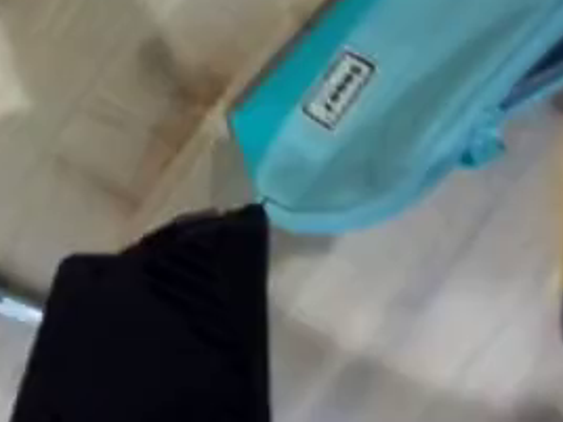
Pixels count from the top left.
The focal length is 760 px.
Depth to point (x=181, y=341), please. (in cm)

14.2 cm

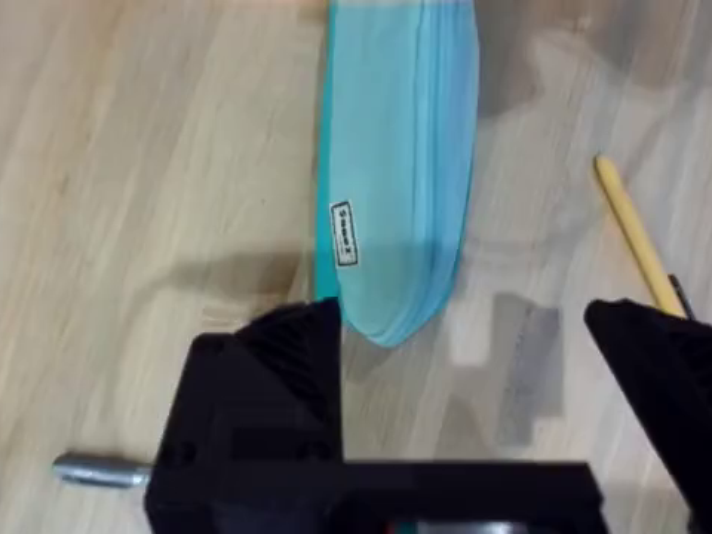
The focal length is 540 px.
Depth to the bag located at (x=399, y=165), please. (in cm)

25.0 cm

